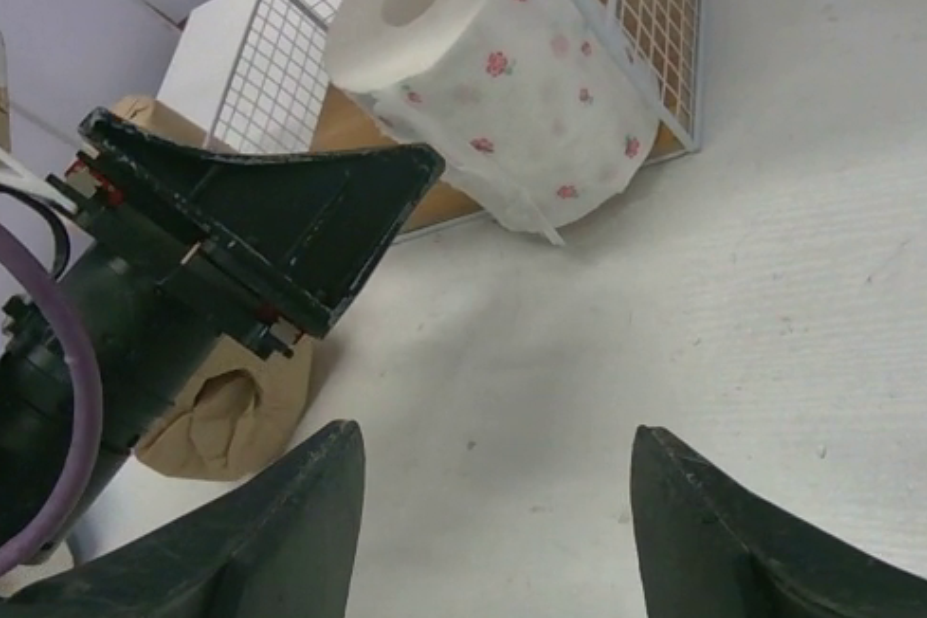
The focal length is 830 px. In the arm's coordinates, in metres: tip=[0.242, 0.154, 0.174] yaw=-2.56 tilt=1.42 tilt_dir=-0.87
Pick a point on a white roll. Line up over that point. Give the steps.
White roll: pixel (469, 61)
Where the gripper would land: (817, 600)
Offset right in the picture ≈ -0.059 m
Offset up in the picture ≈ 0.186 m
Picture right, in the arm's axes = (cos(yaw), sin(yaw)) = (cos(-2.56), sin(-2.56)) = (-0.836, -0.549)
Picture up, in the arm's axes = (-sin(yaw), cos(yaw)) = (0.549, -0.836)
Move = offset right * picture right + offset up * picture up = -0.059 * (-0.836, -0.549) + 0.186 * (0.549, -0.836) = (0.151, -0.123) m
Target = tip + move = (0.242, 0.154) + (0.151, -0.123) = (0.393, 0.031) m
Length of the move = sqrt(0.151^2 + (-0.123)^2) = 0.195 m
Lined up already (within 0.02 m)? 0.195 >= 0.02, so no
